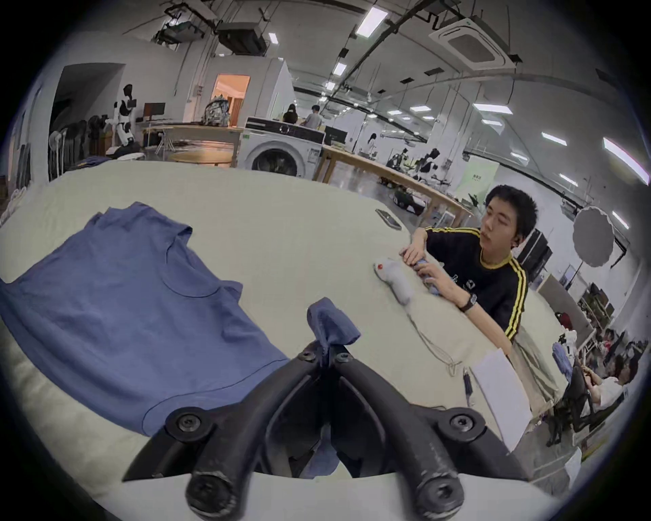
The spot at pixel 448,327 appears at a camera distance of 333mm.
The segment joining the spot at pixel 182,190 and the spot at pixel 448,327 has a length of 820mm.
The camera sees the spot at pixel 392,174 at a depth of 1425mm.
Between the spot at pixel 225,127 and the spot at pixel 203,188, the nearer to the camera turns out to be the spot at pixel 203,188.
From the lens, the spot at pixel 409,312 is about 344mm away.
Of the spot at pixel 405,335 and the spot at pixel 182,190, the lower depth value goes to the spot at pixel 405,335.
